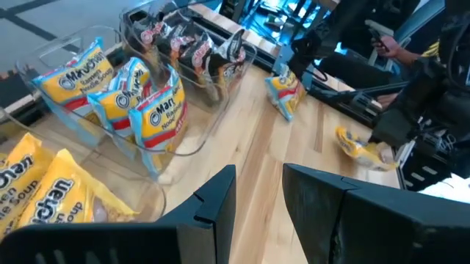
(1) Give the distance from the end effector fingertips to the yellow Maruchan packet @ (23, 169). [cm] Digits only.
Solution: 25.6
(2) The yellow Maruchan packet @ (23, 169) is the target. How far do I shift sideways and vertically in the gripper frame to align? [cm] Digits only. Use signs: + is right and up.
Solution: (-22.3, -5.8)
